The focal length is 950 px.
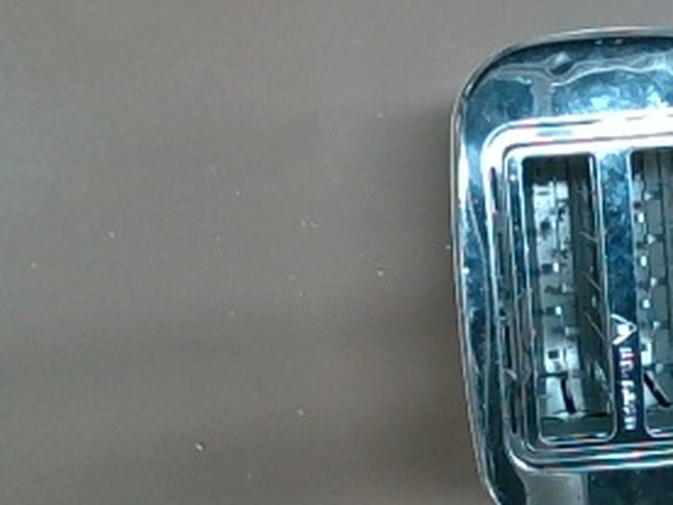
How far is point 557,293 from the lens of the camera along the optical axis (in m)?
0.535

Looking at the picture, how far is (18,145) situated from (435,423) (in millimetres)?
335

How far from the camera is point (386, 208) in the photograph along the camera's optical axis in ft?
2.079

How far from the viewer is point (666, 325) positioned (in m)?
0.530

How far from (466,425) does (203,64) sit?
29.8 centimetres

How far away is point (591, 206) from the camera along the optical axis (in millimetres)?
450

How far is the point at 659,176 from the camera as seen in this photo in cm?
49.6

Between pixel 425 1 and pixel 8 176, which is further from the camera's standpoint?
pixel 8 176

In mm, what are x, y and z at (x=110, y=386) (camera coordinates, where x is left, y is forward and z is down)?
(149, 678, 91)

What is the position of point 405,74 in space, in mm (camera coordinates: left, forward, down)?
(-47, 625, -117)

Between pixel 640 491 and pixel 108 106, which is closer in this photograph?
pixel 640 491

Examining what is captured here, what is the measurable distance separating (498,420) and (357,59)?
0.280 metres

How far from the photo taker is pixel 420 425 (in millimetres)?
640

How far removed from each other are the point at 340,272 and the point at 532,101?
0.242 metres

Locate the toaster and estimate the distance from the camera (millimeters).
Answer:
[618,286], 434 millimeters

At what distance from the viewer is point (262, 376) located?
0.658 m

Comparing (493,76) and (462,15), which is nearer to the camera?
(493,76)

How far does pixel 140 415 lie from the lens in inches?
26.62
